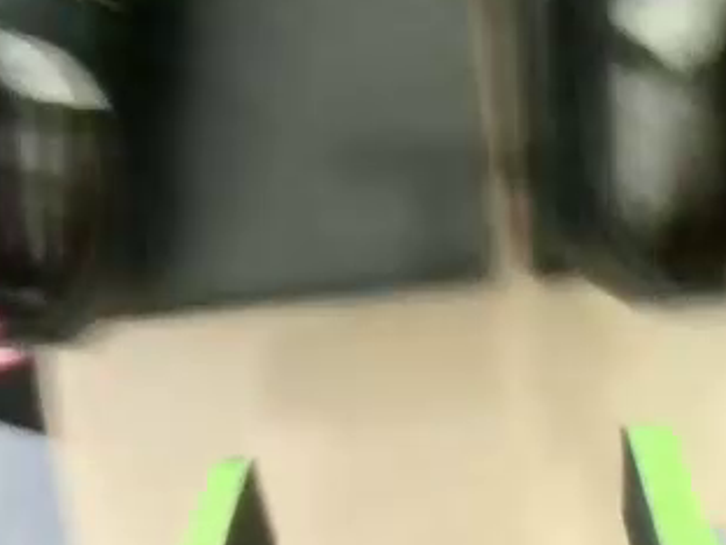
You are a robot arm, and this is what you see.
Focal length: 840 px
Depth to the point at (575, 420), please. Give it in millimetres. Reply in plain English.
The point at (575, 420) appears at a camera distance of 390 millimetres.
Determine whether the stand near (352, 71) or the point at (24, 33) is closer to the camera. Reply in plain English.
Comparing the stand near (352, 71) and the point at (24, 33), the smaller distance from the camera belongs to the point at (24, 33).
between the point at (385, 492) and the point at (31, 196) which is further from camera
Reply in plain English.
Of the point at (385, 492) and the point at (31, 196), the camera is farther from the point at (385, 492).
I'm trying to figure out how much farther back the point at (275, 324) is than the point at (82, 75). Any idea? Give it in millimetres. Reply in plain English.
Relative to the point at (82, 75), the point at (275, 324) is further back by 166 millimetres.
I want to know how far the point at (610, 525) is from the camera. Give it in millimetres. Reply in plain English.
The image puts the point at (610, 525) at a depth of 389 millimetres.
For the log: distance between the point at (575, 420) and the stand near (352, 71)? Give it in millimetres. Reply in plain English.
Straight-line distance, the point at (575, 420) to the stand near (352, 71): 195 millimetres.
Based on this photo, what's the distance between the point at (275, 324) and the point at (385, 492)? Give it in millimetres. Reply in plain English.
The point at (275, 324) and the point at (385, 492) are 98 millimetres apart.
